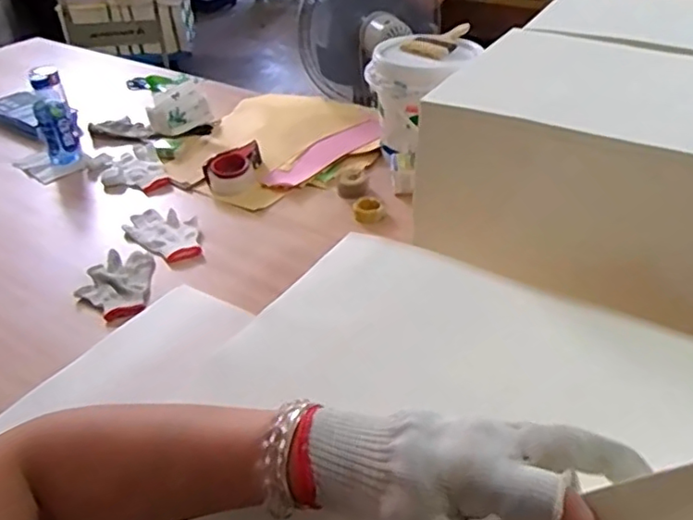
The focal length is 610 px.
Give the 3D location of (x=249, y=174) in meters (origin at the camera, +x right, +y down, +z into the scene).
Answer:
(-0.213, -0.188, 1.352)

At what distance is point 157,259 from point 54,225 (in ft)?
0.968

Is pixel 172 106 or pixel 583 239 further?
pixel 172 106

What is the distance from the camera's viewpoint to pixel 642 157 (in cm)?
50.9

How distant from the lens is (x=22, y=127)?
1.626 metres

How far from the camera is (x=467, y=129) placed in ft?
1.864

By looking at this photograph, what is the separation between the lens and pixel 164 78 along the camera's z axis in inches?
72.71

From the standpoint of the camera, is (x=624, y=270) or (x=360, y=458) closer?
(x=360, y=458)

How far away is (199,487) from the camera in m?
0.335

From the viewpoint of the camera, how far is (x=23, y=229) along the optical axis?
1.324 m

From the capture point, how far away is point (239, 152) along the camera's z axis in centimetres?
135.7

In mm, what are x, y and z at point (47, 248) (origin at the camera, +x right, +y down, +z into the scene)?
(-597, -23, 1249)

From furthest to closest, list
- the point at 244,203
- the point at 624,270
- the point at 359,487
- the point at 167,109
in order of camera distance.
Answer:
1. the point at 167,109
2. the point at 244,203
3. the point at 624,270
4. the point at 359,487

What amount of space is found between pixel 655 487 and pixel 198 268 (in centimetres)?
97.4

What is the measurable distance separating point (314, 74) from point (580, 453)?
8.469 ft

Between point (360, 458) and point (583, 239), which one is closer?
point (360, 458)

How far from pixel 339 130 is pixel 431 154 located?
944mm

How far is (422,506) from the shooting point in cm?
29.7

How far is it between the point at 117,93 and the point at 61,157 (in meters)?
0.431

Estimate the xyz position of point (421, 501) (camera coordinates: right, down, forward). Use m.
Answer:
(0.037, 0.118, 0.298)

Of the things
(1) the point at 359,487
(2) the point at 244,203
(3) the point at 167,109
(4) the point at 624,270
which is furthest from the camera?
(3) the point at 167,109

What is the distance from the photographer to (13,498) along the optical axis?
1.132ft

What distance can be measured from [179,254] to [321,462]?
35.66 inches
